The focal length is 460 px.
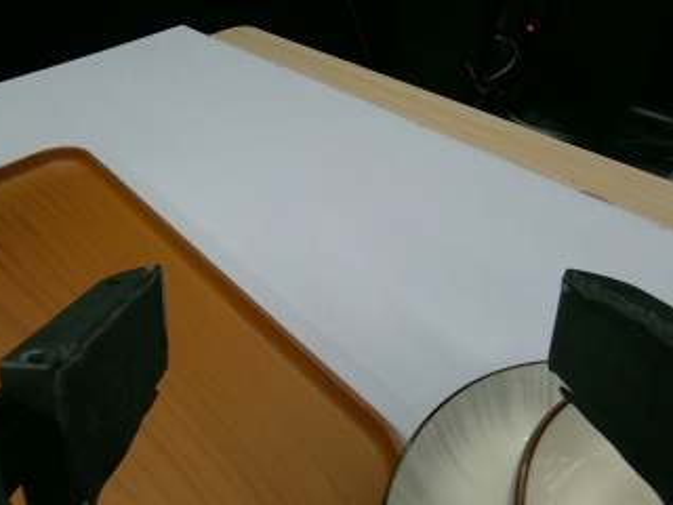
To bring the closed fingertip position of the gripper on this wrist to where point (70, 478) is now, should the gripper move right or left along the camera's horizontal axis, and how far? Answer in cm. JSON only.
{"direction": "left", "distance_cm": 3.8}

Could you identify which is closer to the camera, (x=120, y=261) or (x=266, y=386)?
(x=266, y=386)

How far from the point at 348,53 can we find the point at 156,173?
1.275 m

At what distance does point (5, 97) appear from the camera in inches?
18.69

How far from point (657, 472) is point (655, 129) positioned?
2.017m

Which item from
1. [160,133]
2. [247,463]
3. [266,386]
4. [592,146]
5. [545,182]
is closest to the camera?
[247,463]

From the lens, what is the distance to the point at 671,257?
294mm

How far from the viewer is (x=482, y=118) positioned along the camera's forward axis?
462 mm

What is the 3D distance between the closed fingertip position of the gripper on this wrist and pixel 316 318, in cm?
15.2

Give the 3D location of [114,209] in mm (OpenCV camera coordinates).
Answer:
(-163, -32, 327)

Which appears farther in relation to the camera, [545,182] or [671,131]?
[671,131]

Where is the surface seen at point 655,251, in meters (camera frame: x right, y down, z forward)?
(0.201, -0.001, 0.298)

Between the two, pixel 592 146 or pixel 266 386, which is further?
pixel 592 146

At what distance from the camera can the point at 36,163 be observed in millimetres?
363

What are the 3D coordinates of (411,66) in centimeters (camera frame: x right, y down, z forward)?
(22.9, -57.5, 142.2)

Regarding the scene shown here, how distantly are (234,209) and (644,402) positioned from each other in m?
0.292

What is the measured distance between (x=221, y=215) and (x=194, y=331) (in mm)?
104

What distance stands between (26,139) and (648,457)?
0.496 metres

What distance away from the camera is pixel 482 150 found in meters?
0.383

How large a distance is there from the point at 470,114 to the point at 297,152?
0.639 feet

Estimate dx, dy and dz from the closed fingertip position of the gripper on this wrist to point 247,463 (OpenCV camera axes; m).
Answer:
(-0.042, 0.087, 0.087)

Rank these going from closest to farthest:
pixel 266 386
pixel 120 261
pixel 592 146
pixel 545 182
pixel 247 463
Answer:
pixel 247 463
pixel 266 386
pixel 120 261
pixel 545 182
pixel 592 146

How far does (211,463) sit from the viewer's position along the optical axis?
0.653ft

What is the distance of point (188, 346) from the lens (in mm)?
243

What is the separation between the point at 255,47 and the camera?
23.51 inches

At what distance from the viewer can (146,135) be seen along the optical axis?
411 millimetres

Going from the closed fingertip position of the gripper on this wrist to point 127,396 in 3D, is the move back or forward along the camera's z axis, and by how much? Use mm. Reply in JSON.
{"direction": "back", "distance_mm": 39}
